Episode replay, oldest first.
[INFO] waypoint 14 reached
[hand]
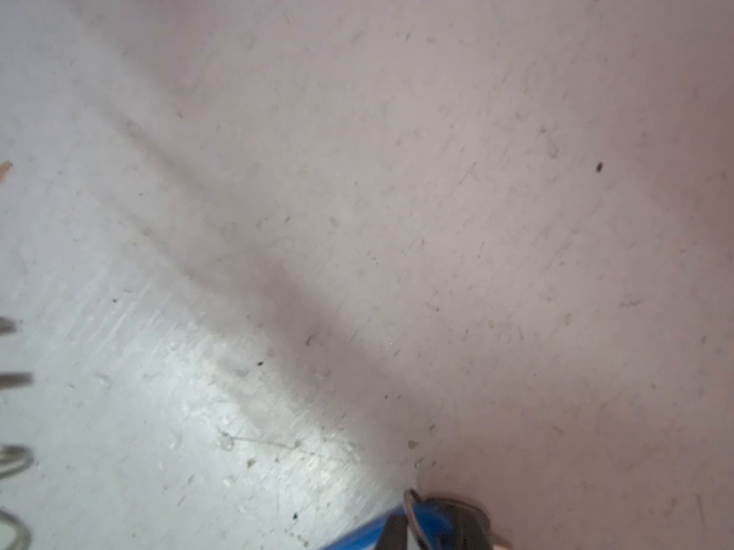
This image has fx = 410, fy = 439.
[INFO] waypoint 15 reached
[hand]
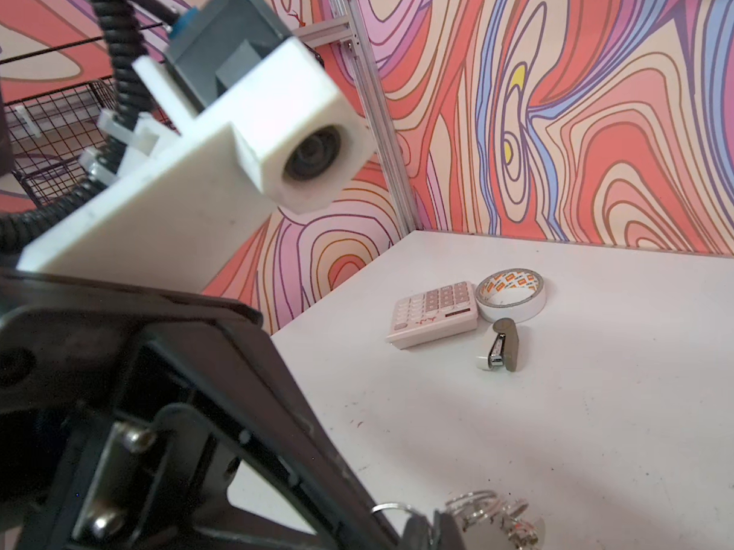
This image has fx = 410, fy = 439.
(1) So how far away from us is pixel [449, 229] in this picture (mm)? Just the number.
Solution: 851
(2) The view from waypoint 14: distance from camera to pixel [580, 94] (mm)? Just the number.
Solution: 99
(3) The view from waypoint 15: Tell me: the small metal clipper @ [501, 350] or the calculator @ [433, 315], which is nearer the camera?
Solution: small metal clipper
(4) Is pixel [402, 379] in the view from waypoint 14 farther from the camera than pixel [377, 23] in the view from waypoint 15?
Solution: no
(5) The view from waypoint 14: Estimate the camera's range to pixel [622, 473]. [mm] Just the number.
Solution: 93
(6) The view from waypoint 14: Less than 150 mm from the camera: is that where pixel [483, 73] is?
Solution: yes
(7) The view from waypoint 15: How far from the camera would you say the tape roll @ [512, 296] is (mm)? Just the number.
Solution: 512
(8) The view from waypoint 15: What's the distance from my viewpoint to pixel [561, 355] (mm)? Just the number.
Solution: 412
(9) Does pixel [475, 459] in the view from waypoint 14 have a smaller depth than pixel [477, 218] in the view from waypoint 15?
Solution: yes
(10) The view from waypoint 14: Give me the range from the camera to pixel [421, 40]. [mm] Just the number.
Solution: 108
